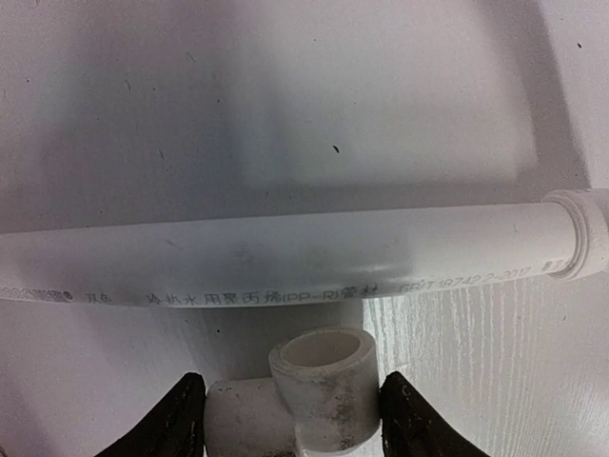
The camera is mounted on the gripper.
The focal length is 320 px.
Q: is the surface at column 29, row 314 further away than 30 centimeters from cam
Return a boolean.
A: false
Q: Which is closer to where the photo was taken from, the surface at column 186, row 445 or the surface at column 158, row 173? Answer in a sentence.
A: That would be the surface at column 186, row 445.
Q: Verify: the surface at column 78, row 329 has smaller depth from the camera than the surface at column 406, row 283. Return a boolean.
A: false
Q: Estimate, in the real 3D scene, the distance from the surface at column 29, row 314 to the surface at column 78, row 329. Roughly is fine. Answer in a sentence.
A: I'd say 3 centimeters.
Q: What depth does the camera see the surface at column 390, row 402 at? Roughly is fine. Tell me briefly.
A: Around 8 centimeters.
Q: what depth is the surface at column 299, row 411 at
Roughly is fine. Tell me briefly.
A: Depth: 8 centimeters.
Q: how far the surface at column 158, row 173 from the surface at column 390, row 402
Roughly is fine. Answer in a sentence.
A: My estimate is 10 centimeters.
